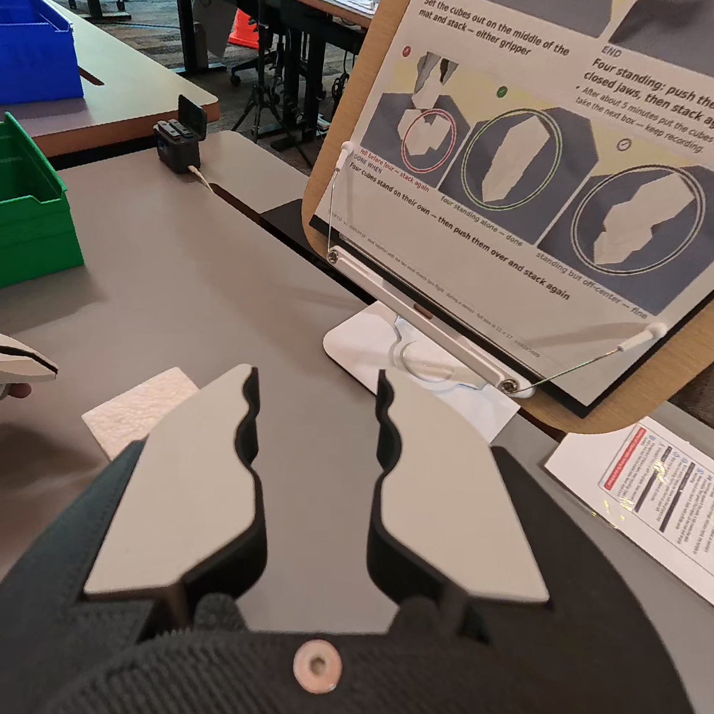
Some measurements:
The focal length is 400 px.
<question>Camera distance of the spot at pixel column 480, row 608? Answer in m. A rough figure will do.</question>
<answer>That's 0.06 metres.</answer>
<question>Camera distance of the spot at pixel column 568, row 252? Answer in m. A rough figure will do.</question>
<answer>That's 0.29 metres.</answer>
<question>Camera distance of the spot at pixel column 175, row 536? Answer in m. A rough figure will do.</question>
<answer>That's 0.07 metres.</answer>
